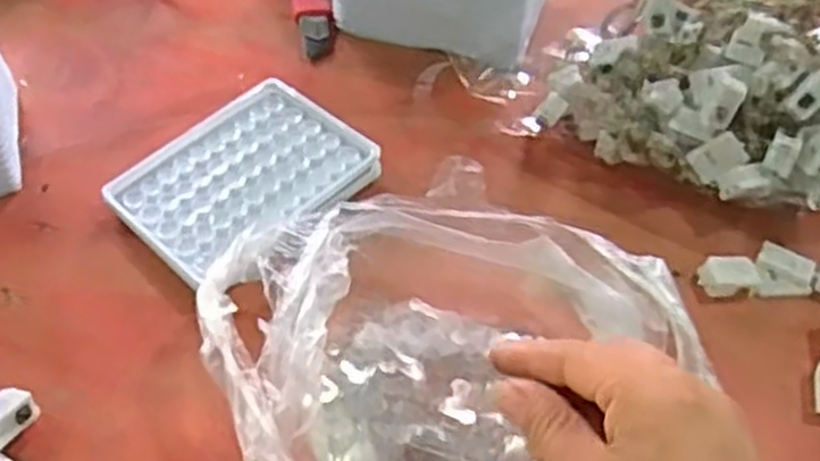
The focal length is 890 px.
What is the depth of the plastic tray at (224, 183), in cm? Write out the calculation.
Endpoints: (146, 245), (339, 119)
True span: about 13.0 cm
Span in pixels = sqrt((339 - 146)^2 + (245 - 119)^2) = 230 px
Distance = focal length * true span / span in pixels = 890 * 13.0 / 230 = 50.3 cm
